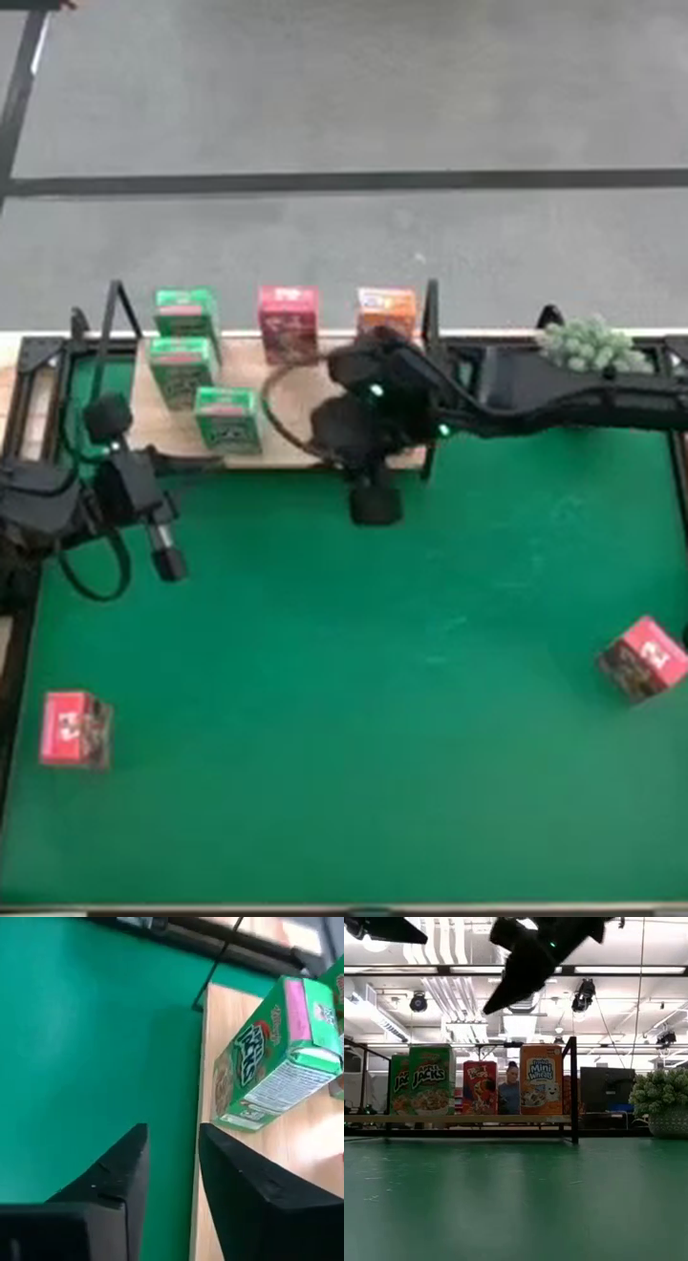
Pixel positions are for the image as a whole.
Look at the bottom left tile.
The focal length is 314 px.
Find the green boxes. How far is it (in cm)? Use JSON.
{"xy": [277, 1052], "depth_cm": 20.2}
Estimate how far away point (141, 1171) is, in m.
0.078
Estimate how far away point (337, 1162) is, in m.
0.303
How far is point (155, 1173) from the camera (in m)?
0.295
